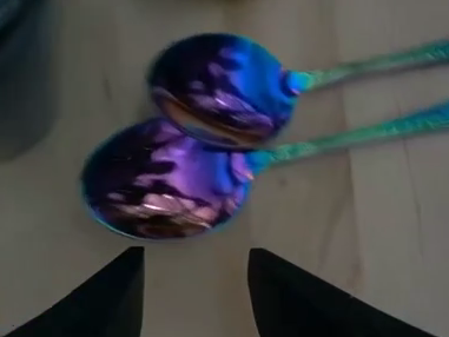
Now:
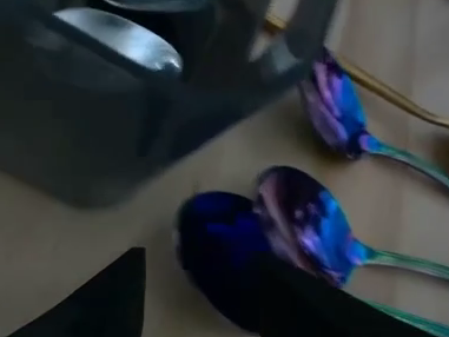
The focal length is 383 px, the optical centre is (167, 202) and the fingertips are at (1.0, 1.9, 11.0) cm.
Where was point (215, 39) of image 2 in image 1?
out of view
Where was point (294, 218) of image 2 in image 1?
[190, 93]
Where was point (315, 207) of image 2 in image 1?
[219, 66]
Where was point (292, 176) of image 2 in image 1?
[176, 49]
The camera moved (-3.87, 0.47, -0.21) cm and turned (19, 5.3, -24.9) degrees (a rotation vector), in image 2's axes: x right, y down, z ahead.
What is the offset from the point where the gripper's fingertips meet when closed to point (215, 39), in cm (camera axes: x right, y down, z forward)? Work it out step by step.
Same point in image 1: out of view, so can't triangulate
Estimated depth ≈ 14.7 cm
Right of the camera = (x − centre x) × depth / focal length = (215 − 167) × 14.7 / 383 = 1.8 cm
Down from the camera = (y − centre y) × depth / focal length = (39 − 202) × 14.7 / 383 = -6.3 cm
From the fingertips = (right, down, depth) − fingertips = (1.8, -6.3, 14.7) − (1.0, 1.9, 11.0) = (0.8, -8.2, 3.7) cm
Between the fingers? no
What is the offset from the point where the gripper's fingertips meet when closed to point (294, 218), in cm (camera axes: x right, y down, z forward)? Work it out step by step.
Same point in image 1: (190, 93)
Lens distortion: small
Without the rotation = (190, 93) rotated by (-19, -5.3, 24.9) degrees = (170, 231)
Shift in x = 170 − 294 = -124 px
Pixels from centre = 170 − 167 = 3 px
Depth = (focal length × move right − pixels from centre × move ahead) / shift = (383 × (-3.87) − 3 × (-0.21)) / (-124) = (-1482.21 − (-0.63)) / (-124) = -1481.58 / (-124) = 11.9 cm
Right of the camera = (x − centre x) × depth / focal length = (294 − 167) × 11.9 / 383 = 3.9 cm
Down from the camera = (y − centre y) × depth / focal length = (218 − 202) × 11.9 / 383 = 0.5 cm
From the fingertips = (right, down, depth) − fingertips = (3.9, 0.5, 11.9) − (1.0, 1.9, 11.0) = (2.9, -1.4, 0.9) cm
Between the fingers? maybe
